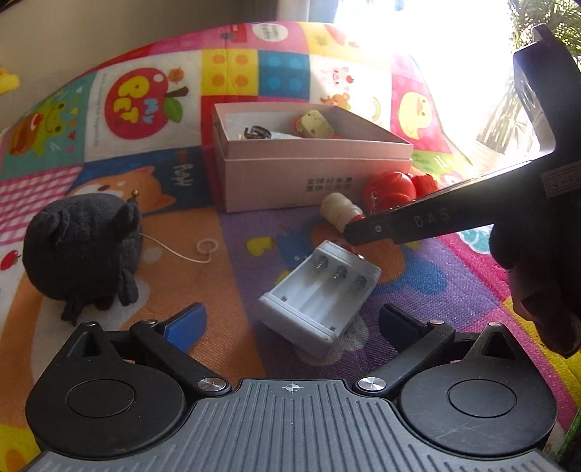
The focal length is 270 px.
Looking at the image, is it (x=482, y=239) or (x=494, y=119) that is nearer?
(x=482, y=239)

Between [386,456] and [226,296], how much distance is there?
147mm

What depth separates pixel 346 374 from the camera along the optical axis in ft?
0.436

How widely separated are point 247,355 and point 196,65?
446mm

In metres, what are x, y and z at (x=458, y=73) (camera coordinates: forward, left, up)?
(1.470, -1.258, 1.256)

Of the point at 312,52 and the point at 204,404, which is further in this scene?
the point at 312,52

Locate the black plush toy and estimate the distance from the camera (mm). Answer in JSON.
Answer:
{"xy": [83, 251], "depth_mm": 119}

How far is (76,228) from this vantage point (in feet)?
0.380

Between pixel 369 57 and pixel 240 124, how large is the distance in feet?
1.148

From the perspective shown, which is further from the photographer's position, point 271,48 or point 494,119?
point 494,119

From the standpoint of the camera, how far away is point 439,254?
22.5 cm

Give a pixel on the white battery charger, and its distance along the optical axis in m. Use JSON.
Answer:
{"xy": [320, 298], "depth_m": 0.160}

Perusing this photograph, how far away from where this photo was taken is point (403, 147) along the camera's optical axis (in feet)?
0.849

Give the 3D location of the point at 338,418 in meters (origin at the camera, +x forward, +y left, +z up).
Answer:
(0.049, -0.010, -0.038)

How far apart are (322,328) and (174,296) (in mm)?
99

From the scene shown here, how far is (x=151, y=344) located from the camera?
76mm

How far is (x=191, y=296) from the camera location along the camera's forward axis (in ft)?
0.548

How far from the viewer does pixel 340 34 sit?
45.8 centimetres

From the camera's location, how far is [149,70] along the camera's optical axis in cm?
34.4
